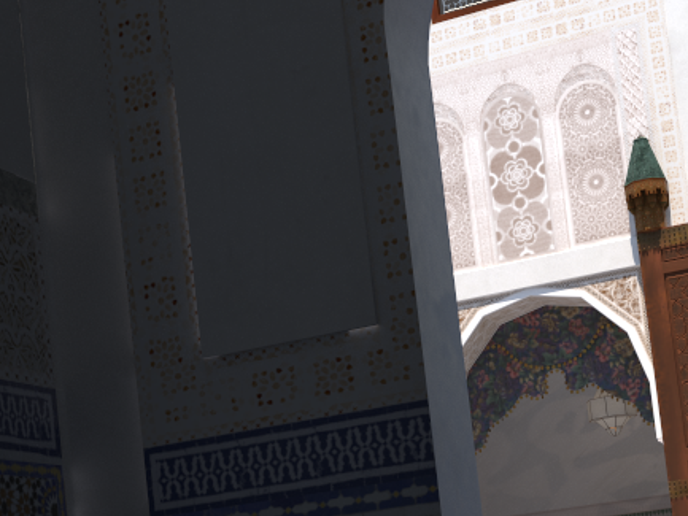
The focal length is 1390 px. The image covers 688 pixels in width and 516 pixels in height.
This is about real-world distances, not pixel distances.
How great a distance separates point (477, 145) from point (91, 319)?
498 cm

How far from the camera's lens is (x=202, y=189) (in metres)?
1.93

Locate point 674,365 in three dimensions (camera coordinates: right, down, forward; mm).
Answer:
(1470, 475, 6164)

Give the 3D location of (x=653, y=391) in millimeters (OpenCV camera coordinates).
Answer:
(1398, 595, 6240)

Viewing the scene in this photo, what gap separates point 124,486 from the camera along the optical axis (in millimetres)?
1918

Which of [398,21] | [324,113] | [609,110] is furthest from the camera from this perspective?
[609,110]

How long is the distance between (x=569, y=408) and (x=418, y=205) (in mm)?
7246

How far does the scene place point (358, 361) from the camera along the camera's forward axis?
1.80m

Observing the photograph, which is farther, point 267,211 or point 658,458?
point 658,458

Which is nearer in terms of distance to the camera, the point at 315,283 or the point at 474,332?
the point at 315,283

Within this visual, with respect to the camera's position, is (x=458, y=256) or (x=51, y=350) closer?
(x=51, y=350)

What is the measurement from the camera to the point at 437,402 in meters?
1.62

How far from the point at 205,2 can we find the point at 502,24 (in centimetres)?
506

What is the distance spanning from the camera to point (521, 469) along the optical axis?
8.79 meters

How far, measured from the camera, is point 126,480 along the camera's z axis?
1.92 meters

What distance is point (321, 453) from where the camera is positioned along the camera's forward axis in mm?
1792

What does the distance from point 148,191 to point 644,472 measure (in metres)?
6.97

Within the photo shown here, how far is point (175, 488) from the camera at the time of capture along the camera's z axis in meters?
1.87

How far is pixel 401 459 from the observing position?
1745mm

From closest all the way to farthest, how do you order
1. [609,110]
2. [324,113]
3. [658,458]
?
[324,113], [609,110], [658,458]

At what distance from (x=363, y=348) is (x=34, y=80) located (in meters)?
0.67

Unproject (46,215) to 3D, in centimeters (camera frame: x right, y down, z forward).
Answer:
(-42, -6, 205)
